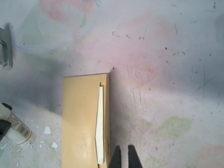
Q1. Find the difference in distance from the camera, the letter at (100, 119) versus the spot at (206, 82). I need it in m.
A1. 0.066 m

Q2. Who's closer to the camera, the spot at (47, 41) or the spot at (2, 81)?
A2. the spot at (47, 41)

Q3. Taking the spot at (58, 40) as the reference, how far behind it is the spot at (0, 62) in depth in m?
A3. 0.047 m

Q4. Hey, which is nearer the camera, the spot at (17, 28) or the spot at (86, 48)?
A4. the spot at (86, 48)

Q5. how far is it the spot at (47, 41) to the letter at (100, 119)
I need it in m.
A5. 0.217 m

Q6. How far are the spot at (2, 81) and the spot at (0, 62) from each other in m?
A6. 0.057 m

